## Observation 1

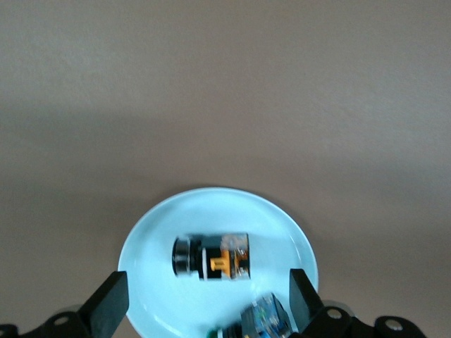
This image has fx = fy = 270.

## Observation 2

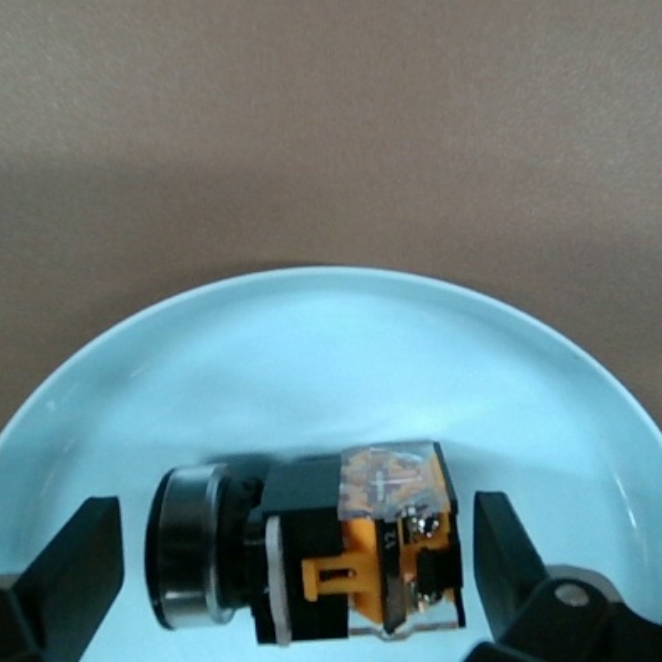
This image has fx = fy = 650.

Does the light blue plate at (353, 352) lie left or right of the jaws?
right

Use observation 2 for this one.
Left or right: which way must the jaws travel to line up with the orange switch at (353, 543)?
right

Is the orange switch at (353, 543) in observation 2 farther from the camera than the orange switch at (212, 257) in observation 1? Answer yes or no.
no

